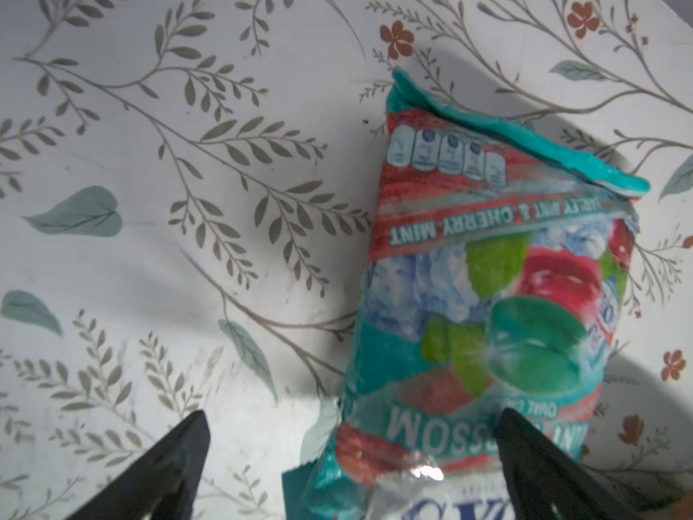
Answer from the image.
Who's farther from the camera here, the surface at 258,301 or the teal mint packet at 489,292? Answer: The surface at 258,301
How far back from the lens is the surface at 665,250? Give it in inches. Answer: 5.9 inches
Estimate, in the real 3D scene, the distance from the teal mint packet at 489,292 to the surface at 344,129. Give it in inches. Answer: 3.3 inches
